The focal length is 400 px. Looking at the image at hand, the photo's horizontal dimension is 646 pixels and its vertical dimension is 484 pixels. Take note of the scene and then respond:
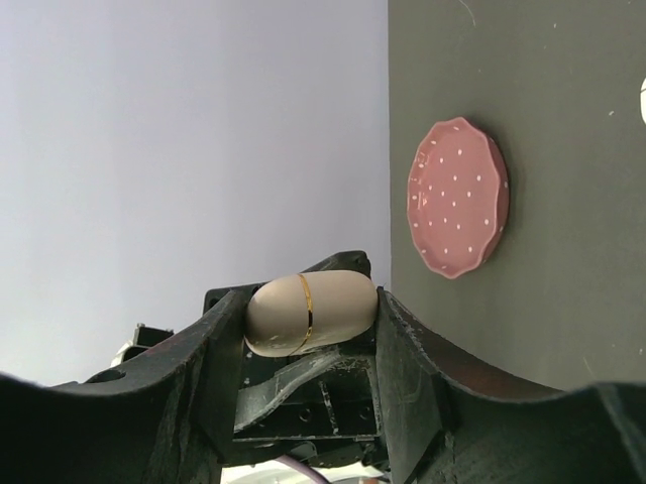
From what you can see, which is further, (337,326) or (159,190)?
(159,190)

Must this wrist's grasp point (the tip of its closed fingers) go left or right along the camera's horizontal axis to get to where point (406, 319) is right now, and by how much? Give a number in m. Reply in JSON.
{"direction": "right", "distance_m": 0.027}

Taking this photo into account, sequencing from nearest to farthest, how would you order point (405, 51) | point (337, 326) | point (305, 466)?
point (337, 326), point (305, 466), point (405, 51)

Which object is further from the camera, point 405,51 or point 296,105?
point 296,105

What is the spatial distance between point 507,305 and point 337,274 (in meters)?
0.358

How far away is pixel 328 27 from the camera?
701 millimetres

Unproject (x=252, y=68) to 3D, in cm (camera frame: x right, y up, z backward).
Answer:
(-12.0, 30.3, -67.3)

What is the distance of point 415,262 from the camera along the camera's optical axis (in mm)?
623

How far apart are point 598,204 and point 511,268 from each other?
11.8 cm

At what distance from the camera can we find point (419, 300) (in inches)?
24.35

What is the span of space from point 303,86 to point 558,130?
0.459 m

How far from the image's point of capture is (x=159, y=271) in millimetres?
661

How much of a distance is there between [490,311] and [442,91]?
0.295 meters

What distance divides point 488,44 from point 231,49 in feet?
1.373

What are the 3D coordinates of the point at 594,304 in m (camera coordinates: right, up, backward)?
(0.229, -0.050, -0.330)

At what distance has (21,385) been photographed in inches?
1.43

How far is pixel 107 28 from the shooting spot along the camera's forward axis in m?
0.610

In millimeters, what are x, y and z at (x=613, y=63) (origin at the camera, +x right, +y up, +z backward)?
(227, 143, -306)

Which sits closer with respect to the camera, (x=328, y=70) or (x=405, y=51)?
(x=405, y=51)

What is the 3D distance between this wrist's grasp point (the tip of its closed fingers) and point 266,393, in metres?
0.062

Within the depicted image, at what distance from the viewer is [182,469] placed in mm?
72

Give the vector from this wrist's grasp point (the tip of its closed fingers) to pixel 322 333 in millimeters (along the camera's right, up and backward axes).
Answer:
(4, -10, 15)

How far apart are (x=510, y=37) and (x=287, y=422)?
0.428 meters

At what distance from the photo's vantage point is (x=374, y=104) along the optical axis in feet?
2.412

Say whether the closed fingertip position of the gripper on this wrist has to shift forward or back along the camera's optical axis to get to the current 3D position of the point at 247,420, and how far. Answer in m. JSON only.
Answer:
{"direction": "forward", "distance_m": 0.039}

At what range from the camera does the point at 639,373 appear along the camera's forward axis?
29.7 centimetres

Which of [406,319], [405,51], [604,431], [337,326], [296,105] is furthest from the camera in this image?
[296,105]
